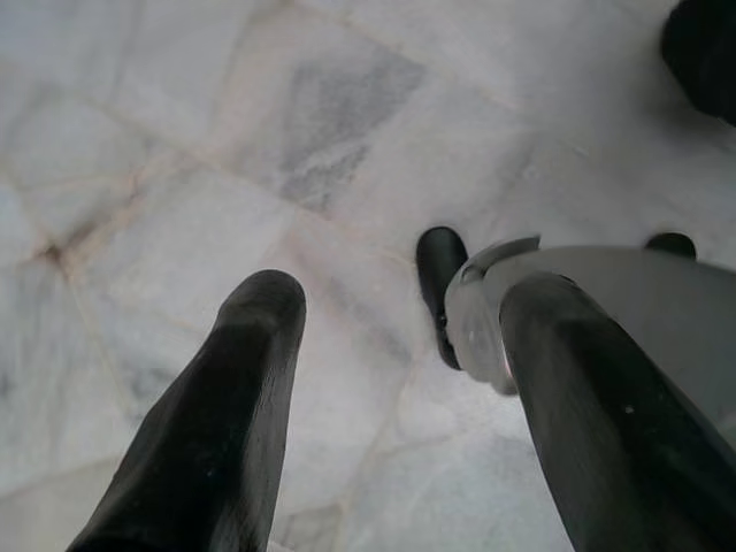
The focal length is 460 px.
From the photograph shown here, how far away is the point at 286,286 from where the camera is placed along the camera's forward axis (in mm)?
95

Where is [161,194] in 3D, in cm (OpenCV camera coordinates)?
(-28.5, -12.0, 62.5)

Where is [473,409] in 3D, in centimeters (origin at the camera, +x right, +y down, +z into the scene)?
(13.9, 17.2, 62.7)

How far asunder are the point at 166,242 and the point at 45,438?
33.8 centimetres

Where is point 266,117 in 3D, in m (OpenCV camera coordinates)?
(-0.139, -0.220, 0.610)

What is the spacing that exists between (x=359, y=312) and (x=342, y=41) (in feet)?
1.17

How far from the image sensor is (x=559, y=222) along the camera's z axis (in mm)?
604

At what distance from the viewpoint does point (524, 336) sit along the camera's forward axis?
9.1 centimetres

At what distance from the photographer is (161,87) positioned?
2.006ft

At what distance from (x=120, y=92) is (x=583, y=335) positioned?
27.90 inches

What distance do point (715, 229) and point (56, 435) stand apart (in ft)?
3.11

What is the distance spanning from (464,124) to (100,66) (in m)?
0.49

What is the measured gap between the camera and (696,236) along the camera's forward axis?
1.982ft

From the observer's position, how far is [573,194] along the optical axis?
60.1 centimetres

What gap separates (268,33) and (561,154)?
0.41 metres

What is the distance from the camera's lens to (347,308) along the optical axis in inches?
24.48

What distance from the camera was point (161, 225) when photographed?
0.63m

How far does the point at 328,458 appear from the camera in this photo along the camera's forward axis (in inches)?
25.08
